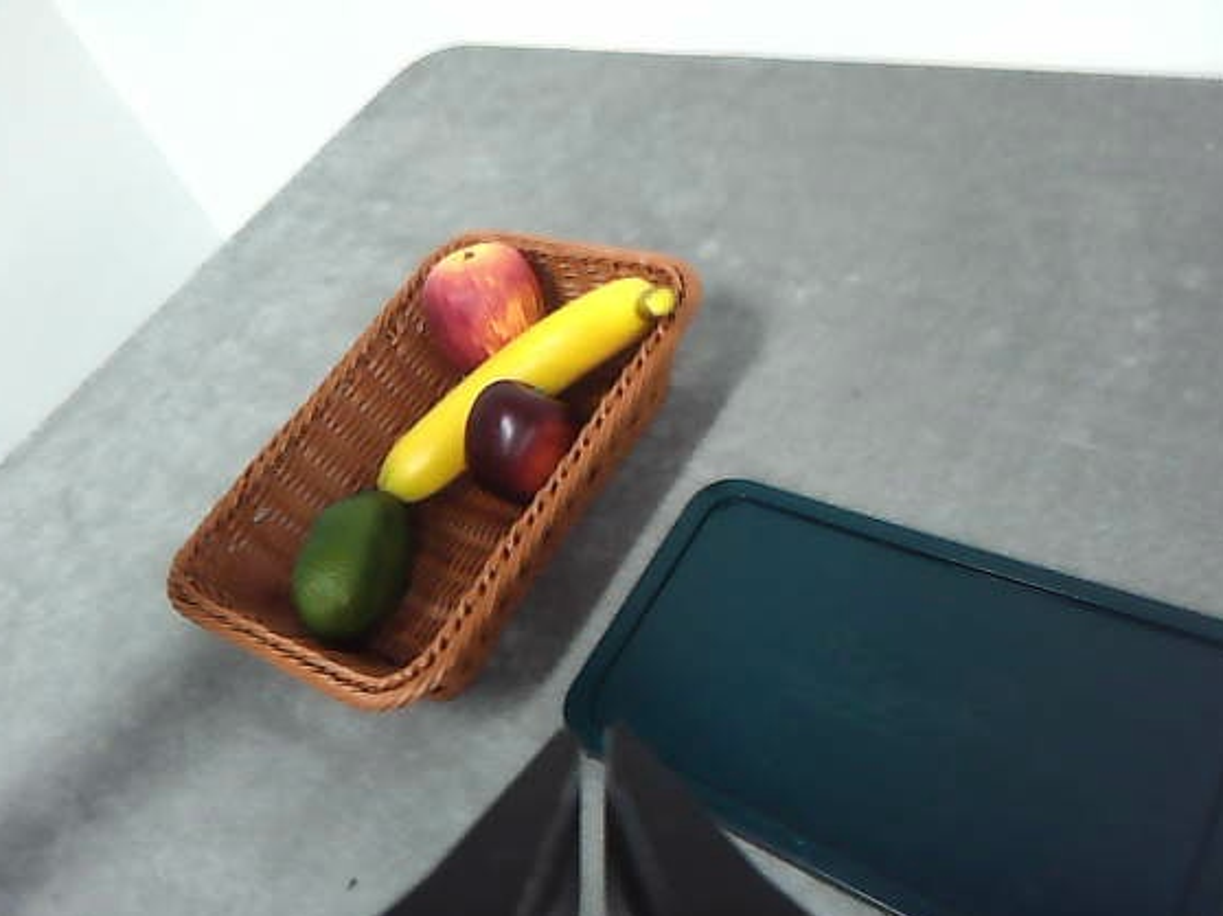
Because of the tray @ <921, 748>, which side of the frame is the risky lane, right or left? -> right
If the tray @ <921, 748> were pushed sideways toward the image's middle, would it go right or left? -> left
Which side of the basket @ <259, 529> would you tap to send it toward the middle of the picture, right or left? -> left
